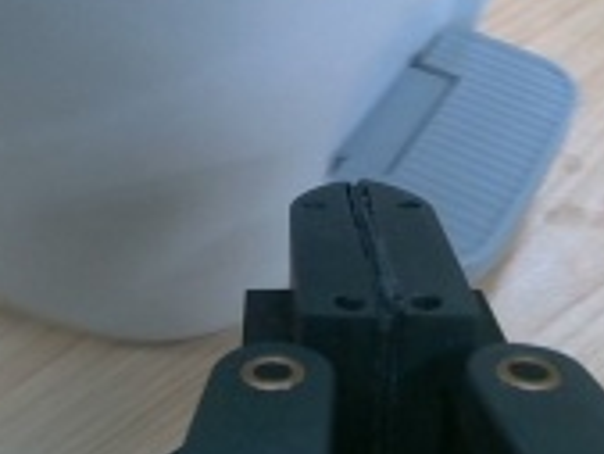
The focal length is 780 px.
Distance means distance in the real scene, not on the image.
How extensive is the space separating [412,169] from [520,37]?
89 millimetres

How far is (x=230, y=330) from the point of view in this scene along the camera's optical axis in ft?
0.597

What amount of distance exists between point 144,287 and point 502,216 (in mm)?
76

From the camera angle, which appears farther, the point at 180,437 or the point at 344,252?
the point at 180,437

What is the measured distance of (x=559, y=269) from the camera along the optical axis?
0.629 ft

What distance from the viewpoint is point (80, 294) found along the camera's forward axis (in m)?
0.163

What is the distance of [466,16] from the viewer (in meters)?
0.194

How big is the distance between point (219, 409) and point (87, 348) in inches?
4.78

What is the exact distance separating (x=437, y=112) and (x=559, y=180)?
0.157ft

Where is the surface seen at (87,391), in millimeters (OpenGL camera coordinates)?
(-48, -36, -172)

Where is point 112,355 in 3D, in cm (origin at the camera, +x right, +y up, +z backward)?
(-4.3, -2.9, -17.7)

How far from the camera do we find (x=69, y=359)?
17.6 centimetres

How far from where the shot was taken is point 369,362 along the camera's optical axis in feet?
0.253

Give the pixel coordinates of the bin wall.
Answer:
[55,5]

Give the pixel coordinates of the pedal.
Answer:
(466, 134)

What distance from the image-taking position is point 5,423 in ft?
0.549

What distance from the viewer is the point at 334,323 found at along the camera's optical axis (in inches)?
3.00
